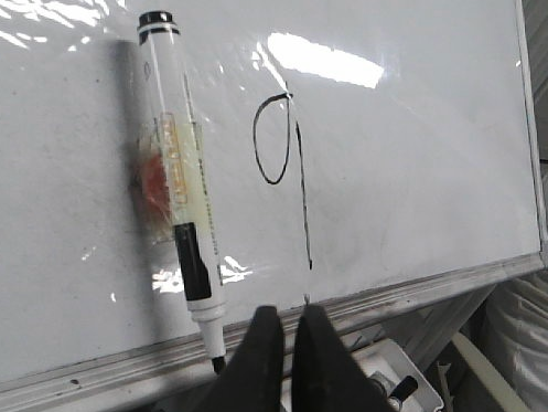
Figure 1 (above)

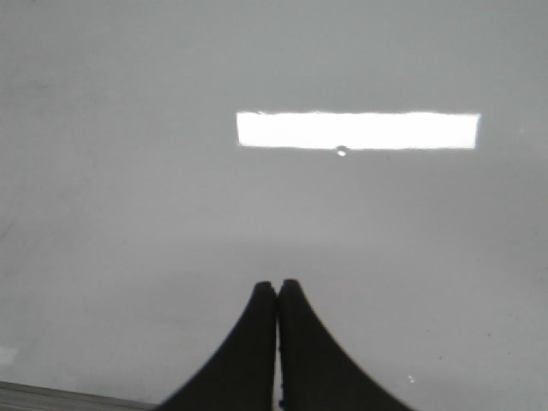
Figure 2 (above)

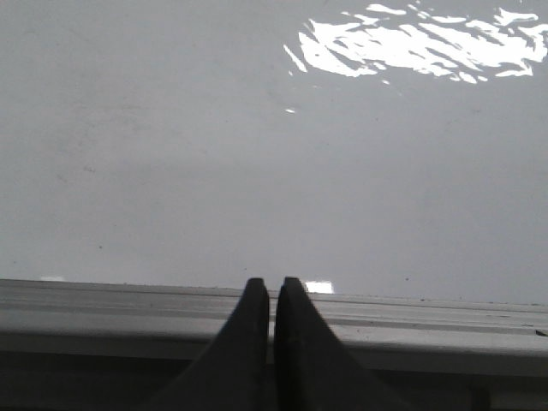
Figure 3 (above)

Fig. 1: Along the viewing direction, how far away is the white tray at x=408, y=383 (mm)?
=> 550 millimeters
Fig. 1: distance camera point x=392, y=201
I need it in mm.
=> 345 millimeters
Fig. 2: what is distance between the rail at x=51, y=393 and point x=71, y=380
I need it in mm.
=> 9 millimeters
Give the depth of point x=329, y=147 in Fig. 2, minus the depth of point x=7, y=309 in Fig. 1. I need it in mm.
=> 45 millimeters
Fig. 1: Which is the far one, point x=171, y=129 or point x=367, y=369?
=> Point x=367, y=369
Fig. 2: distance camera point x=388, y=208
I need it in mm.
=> 202 millimeters
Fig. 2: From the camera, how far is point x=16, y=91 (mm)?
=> 246 millimeters
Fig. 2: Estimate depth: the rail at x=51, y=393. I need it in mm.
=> 185 millimeters
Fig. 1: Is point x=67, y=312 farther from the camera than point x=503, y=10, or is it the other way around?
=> Point x=503, y=10
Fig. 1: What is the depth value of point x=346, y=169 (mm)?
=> 311 millimeters
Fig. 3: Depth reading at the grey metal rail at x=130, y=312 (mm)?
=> 164 millimeters
